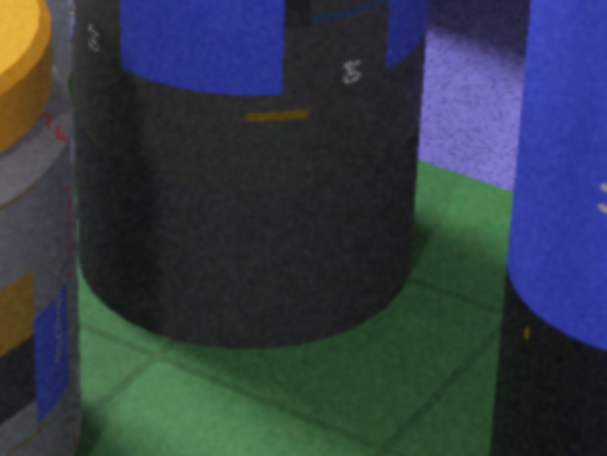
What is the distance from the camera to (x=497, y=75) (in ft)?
1.899

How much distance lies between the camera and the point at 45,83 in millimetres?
386

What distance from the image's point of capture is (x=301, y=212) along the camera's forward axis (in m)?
0.453

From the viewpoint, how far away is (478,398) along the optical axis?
1.500 ft

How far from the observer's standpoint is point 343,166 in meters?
0.451
